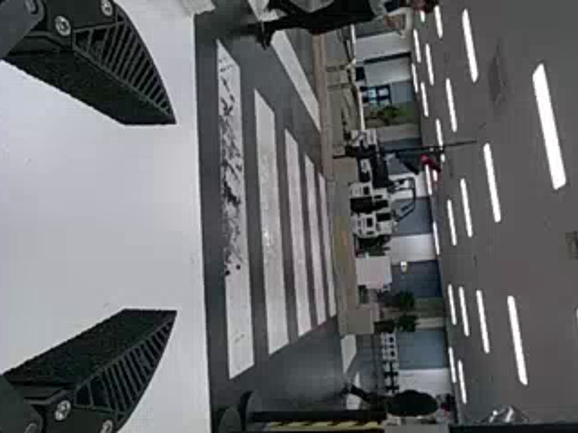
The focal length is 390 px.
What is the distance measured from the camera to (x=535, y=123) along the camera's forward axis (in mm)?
4143

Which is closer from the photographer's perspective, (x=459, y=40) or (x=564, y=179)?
(x=564, y=179)

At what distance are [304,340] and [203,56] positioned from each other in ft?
9.560

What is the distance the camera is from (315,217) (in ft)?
17.835

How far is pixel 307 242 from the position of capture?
4.838 metres

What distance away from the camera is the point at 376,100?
12063 mm

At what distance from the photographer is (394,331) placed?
42.194ft

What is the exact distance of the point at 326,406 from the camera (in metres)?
4.824

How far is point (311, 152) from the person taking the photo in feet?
18.959

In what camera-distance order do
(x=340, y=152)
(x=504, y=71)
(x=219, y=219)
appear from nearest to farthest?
(x=219, y=219), (x=504, y=71), (x=340, y=152)

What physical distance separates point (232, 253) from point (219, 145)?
723 millimetres

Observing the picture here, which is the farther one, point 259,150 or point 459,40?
point 459,40

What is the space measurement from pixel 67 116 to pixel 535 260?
529.0 cm

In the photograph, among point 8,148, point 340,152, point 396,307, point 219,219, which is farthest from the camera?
point 396,307

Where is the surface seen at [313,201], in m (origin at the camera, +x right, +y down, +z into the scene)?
(0.346, -0.213, 5.463)

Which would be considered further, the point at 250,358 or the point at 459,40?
the point at 459,40

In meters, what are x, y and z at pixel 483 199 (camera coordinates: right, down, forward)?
(3.455, -0.304, 6.770)

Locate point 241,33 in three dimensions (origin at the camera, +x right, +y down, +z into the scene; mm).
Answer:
(-396, -1531, 3284)

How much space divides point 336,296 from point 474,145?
12.373 feet

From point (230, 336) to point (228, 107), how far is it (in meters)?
1.578

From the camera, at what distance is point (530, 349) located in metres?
5.109

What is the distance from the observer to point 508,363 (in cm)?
620.4

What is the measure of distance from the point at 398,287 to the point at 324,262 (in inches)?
306.92
